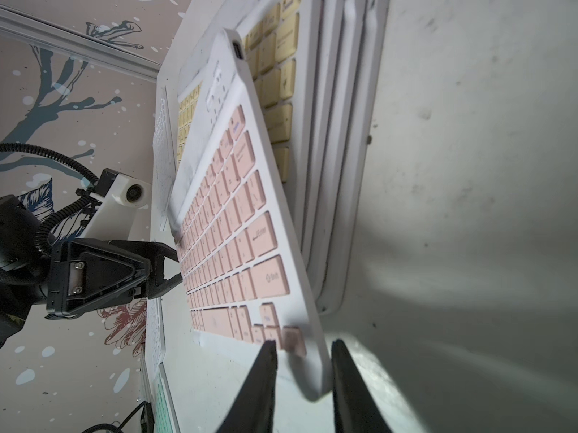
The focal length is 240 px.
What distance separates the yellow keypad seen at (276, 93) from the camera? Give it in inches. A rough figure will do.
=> Somewhere near 4 inches.
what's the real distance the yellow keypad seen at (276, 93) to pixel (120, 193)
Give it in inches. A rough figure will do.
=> It comes to 10 inches.
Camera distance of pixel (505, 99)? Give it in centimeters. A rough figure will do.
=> Roughly 6 centimeters.
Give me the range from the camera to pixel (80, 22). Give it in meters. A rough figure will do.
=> Around 0.53 meters.
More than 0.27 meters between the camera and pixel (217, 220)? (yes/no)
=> No
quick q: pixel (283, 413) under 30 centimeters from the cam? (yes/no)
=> Yes
